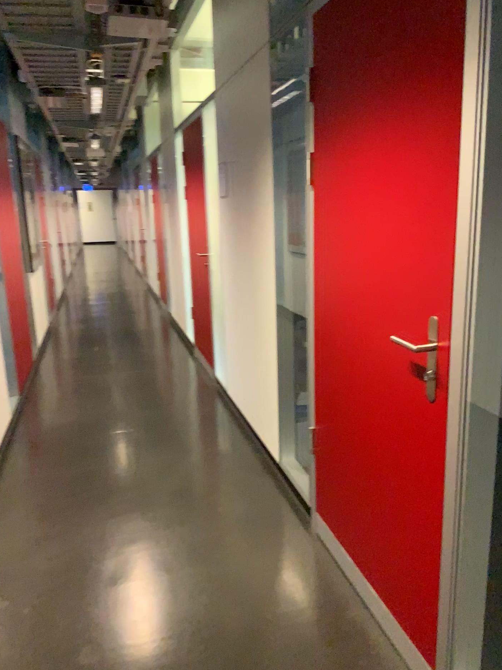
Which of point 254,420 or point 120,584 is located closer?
point 120,584

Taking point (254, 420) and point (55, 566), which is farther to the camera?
point (254, 420)

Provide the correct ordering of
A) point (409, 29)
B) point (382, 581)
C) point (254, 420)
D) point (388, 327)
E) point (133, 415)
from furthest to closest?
point (133, 415)
point (254, 420)
point (382, 581)
point (388, 327)
point (409, 29)

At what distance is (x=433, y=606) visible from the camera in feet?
5.30

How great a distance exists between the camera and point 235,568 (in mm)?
2319

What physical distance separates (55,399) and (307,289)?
8.18 feet

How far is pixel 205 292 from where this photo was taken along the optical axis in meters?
4.55

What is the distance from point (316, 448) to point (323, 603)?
613mm

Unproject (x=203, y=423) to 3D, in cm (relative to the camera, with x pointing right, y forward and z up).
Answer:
(-32, 383, -60)

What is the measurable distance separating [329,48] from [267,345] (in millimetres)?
1511

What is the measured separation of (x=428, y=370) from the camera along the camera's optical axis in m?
1.54

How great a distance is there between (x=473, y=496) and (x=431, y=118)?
95cm

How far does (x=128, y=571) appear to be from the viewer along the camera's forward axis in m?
2.31

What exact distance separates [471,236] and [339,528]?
140 cm

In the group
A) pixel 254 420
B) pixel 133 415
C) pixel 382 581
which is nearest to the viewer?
pixel 382 581

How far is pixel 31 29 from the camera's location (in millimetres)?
2714

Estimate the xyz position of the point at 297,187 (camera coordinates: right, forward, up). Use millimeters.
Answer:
(215, 2648, 685)

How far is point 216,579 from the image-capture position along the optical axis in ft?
7.40

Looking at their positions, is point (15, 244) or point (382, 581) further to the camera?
point (15, 244)

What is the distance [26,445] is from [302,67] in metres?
2.67

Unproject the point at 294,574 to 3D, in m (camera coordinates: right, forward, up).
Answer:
(0.17, 2.27, -0.95)

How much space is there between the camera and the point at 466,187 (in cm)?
130

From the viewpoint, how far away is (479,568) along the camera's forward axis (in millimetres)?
1498
